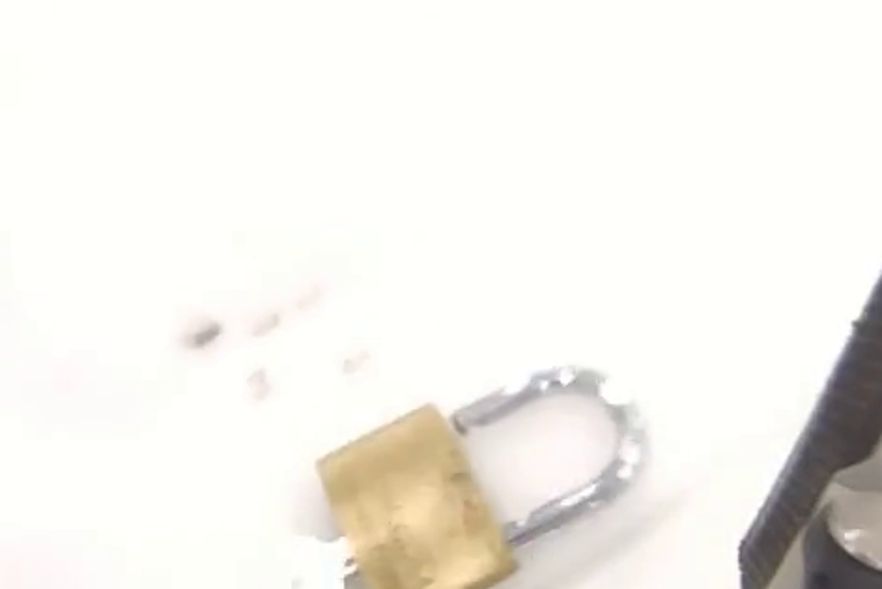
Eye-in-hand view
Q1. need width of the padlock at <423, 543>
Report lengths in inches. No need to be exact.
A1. Best guess: 2in.

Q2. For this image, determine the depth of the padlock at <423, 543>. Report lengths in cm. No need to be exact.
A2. The camera is 21cm from the padlock at <423, 543>.

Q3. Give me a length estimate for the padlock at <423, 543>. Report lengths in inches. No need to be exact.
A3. Roughly 4in at its longest.

